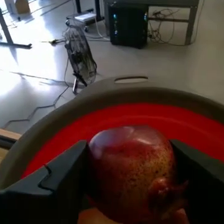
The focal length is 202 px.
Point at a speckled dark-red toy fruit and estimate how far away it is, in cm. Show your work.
Location: (132, 163)
Endpoints: (87, 174), (175, 174)
Size in pixels = 175 - 87 = 88 px
True size ~ 3.9 cm
Depth = focal length * true size / size in pixels = 202 * 3.9 / 88 = 9.0 cm
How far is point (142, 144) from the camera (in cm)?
8.7
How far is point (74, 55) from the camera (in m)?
1.729
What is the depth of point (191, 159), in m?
0.080
